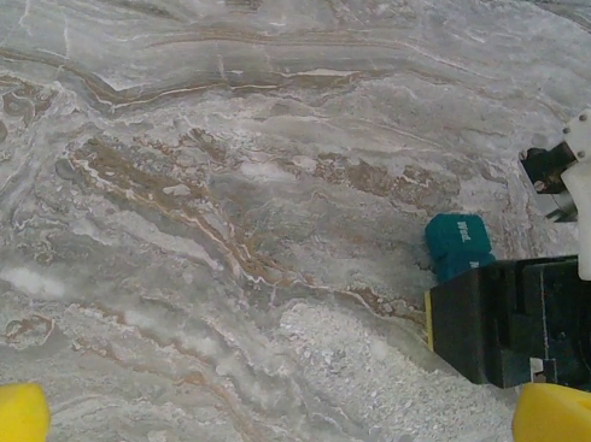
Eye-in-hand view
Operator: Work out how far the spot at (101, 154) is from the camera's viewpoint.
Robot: It's roughly 287 mm from the lens.
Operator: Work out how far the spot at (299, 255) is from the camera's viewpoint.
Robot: It's roughly 301 mm from the lens.
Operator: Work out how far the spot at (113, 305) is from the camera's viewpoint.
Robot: It's roughly 249 mm from the lens.
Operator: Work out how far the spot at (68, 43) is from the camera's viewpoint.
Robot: It's roughly 316 mm from the lens.
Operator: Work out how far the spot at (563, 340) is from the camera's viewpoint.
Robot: It's roughly 217 mm from the lens.
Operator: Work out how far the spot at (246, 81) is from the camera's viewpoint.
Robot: It's roughly 354 mm from the lens.
